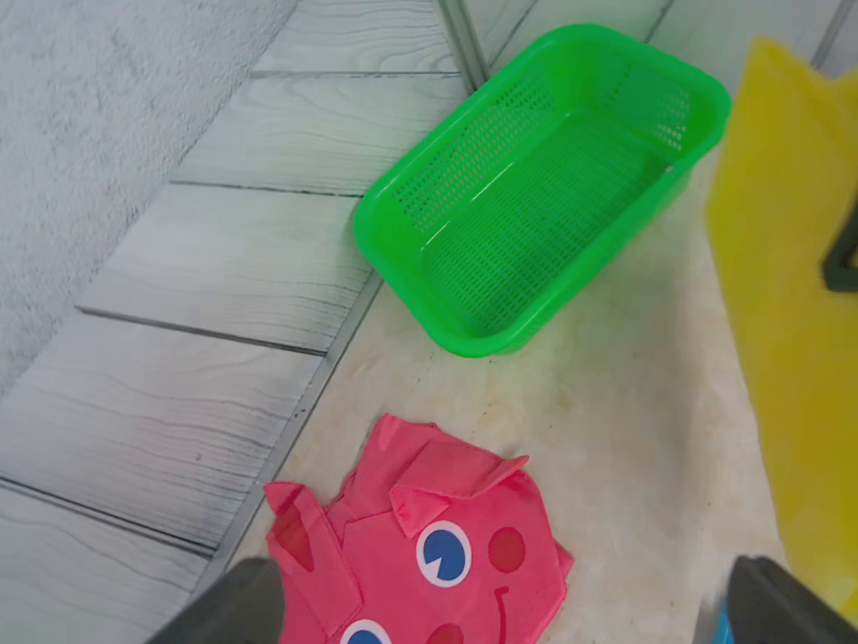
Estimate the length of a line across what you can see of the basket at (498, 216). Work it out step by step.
Real size ≈ 36.7 cm
Edge pixels: (406, 305), (667, 54)
Size in pixels = √((667 - 406)² + (305 - 54)²) = 362 px
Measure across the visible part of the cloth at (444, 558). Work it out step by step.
Real size ≈ 28.1 cm
Edge pixels: (274, 558), (572, 558)
Size in pixels = 572 - 274 = 298 px
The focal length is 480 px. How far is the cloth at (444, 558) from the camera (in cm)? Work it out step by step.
Distance = focal length × real size / size in pixels = 480 × 28.1 / 298 = 45.3 cm
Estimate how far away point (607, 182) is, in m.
0.57
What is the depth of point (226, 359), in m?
0.57
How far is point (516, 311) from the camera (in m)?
0.52
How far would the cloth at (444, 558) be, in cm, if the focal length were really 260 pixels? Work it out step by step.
Distance = focal length × real size / size in pixels = 260 × 28.1 / 298 = 24.5 cm
